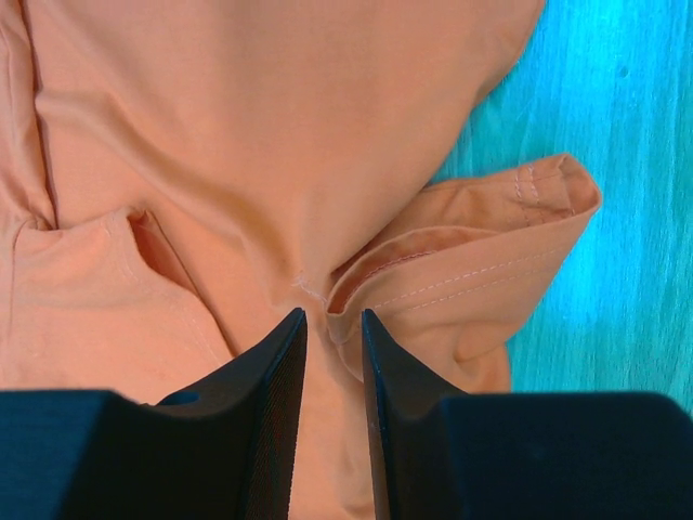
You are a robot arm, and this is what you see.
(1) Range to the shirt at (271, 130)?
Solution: 20.1 cm
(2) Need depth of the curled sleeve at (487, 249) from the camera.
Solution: 16.1 cm
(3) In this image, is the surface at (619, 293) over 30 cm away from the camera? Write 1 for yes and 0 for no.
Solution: 0
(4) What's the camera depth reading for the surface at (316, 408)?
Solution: 22.4 cm
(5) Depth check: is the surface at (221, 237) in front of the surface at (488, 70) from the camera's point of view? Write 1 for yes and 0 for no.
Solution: 0
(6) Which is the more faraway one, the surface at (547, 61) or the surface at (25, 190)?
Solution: the surface at (25, 190)
